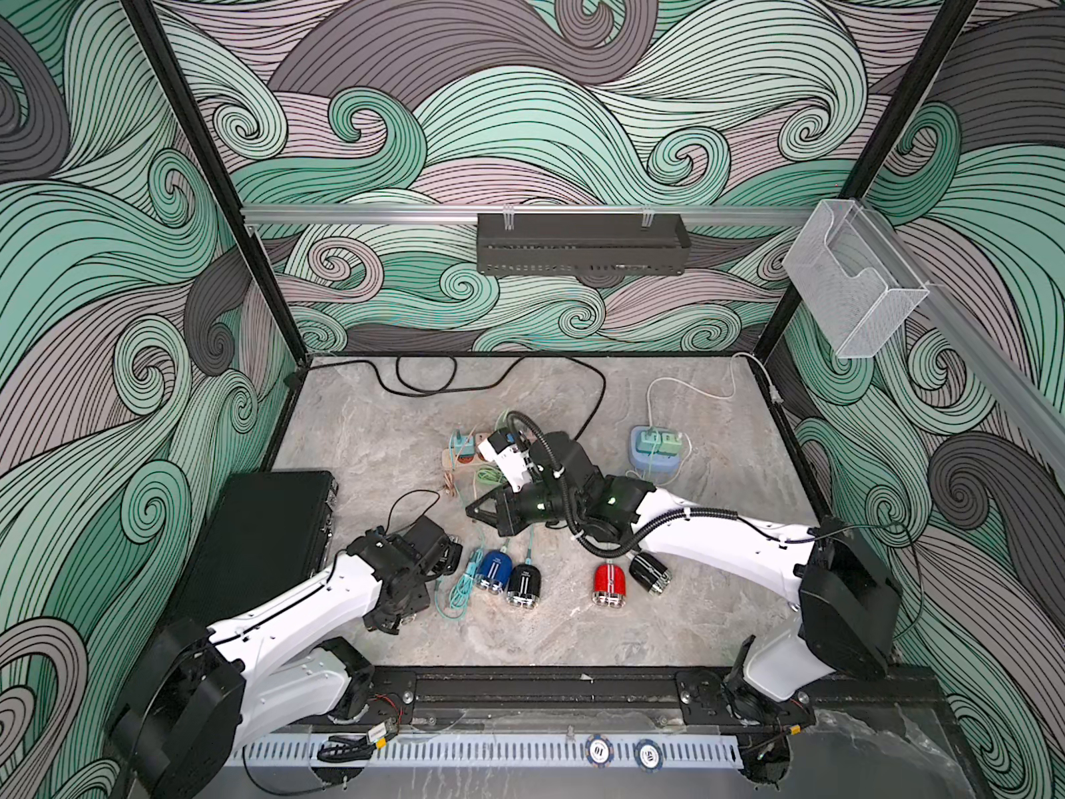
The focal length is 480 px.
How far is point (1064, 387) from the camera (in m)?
0.596
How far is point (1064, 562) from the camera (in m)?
0.596
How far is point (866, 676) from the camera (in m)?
0.448
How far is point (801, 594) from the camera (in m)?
0.449
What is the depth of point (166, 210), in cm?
80.0
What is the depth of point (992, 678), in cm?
68.5
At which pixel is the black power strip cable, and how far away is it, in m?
(429, 375), 1.203 m
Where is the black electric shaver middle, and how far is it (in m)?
(525, 586), 0.835 m
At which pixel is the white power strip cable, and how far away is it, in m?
(777, 397), 1.189 m
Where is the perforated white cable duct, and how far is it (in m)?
(558, 750), 0.713 m
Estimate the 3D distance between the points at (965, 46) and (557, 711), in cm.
117.6
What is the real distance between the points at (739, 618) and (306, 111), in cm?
114.8
